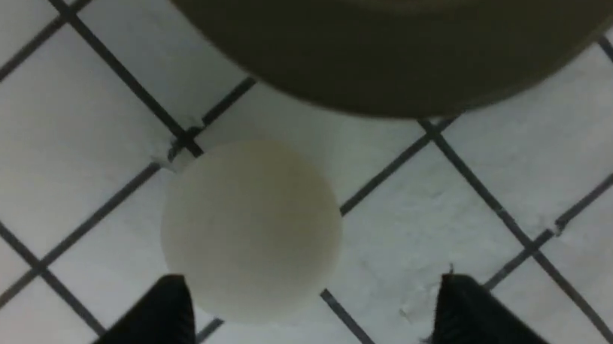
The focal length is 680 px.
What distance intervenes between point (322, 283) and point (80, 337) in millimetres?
63

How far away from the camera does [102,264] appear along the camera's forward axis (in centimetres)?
17.3

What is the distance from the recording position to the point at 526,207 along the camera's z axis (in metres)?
0.18

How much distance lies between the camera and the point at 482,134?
178mm

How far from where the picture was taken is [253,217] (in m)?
0.17

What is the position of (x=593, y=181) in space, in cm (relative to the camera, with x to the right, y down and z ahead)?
(7.6, 0.2, 18.2)

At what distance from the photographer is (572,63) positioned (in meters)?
0.18

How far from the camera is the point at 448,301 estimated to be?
4.31 inches

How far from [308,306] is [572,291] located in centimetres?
7.0

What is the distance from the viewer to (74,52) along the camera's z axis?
167 mm

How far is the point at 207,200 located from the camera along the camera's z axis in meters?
0.17

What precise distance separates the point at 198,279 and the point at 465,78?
111 mm

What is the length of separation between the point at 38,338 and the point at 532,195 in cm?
13.2

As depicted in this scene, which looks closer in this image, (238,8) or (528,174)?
(238,8)

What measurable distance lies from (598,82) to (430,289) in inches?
2.76

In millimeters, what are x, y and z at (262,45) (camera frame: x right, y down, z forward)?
(-5, -15, 80)

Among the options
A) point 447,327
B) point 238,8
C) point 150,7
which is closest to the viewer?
point 238,8

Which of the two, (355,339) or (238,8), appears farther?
(355,339)

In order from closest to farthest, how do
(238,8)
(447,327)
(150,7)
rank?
(238,8)
(447,327)
(150,7)

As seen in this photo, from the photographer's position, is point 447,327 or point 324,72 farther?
point 447,327

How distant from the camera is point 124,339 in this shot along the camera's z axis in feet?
0.30

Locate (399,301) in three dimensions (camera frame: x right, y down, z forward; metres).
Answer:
(0.025, 0.034, 0.180)

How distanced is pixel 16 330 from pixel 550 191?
142 mm
